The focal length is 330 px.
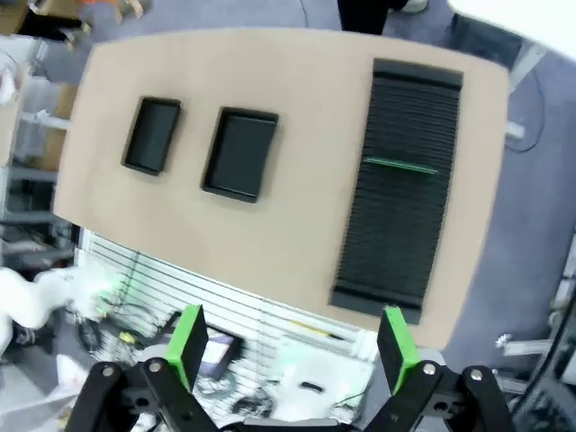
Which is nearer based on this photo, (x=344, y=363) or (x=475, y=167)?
(x=475, y=167)

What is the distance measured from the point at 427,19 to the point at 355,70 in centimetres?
117.5

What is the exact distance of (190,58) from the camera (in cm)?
72.0

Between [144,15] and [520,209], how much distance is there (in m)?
2.644

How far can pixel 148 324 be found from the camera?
3.084 ft

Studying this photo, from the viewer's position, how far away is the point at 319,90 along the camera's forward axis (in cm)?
63.0

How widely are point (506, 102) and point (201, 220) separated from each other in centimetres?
71.5

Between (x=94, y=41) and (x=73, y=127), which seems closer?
(x=73, y=127)

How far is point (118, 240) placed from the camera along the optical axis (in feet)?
2.599

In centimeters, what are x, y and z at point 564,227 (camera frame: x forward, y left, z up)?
(120.1, -140.5, -1.4)

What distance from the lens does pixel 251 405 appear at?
2.692ft

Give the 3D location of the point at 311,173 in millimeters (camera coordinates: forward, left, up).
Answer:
(641, -48, 103)

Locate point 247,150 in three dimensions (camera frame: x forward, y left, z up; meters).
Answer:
(0.678, 0.086, 0.159)

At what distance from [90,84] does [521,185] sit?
184.9 centimetres

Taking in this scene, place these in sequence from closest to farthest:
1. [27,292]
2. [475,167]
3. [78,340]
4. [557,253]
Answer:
1. [475,167]
2. [27,292]
3. [78,340]
4. [557,253]

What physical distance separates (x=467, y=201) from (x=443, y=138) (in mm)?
130

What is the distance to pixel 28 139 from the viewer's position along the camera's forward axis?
146.6 cm

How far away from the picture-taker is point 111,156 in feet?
2.620

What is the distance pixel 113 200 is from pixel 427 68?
2.707 ft

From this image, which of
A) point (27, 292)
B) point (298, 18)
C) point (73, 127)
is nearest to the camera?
point (27, 292)

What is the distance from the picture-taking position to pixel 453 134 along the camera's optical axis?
1.768 feet

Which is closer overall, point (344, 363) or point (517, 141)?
point (344, 363)

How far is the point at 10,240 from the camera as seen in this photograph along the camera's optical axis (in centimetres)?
156.3
